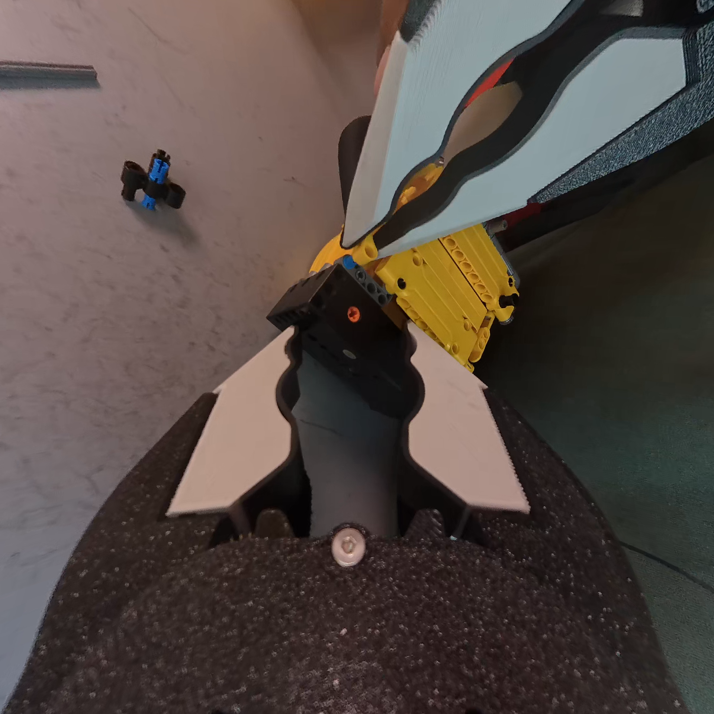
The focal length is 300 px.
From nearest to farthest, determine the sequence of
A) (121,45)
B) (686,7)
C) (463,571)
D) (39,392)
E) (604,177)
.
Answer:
(463,571) < (686,7) < (39,392) < (121,45) < (604,177)

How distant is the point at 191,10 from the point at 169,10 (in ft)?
0.047

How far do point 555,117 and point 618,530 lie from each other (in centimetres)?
18.5

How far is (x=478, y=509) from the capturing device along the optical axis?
0.204 ft

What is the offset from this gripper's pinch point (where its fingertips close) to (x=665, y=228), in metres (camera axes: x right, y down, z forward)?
(0.182, -0.062, 0.025)

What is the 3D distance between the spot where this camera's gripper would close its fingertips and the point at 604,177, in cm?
54.7

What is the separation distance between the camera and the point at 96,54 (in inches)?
5.30

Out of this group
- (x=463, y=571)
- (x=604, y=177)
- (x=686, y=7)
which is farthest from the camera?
(x=604, y=177)

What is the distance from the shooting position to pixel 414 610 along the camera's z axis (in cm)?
4.5

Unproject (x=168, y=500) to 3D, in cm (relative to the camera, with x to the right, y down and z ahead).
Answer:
(-3.9, 3.0, 6.3)

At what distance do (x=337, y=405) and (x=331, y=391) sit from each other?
0.011 metres

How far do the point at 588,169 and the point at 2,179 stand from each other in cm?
20.7

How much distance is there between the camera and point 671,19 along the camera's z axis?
0.073 meters

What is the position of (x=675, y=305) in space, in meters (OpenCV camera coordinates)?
(0.168, -0.027, 0.158)

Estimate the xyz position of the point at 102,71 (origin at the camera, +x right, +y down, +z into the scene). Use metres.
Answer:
(-0.115, -0.129, 0.136)

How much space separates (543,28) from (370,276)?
0.088 meters

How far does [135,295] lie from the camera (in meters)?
0.137

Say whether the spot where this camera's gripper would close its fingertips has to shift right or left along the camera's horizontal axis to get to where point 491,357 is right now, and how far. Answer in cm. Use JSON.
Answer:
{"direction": "right", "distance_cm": 10.0}

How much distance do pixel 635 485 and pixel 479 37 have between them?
19.5 cm

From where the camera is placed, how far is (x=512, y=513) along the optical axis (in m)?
0.062

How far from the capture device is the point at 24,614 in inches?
4.20

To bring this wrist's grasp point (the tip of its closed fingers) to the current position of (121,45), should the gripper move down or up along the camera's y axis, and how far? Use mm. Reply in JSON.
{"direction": "up", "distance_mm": 133}

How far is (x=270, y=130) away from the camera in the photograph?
19.2 centimetres

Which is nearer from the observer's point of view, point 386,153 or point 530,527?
point 530,527

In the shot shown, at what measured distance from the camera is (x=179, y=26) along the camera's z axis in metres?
0.160

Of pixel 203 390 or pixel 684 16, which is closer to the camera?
pixel 684 16
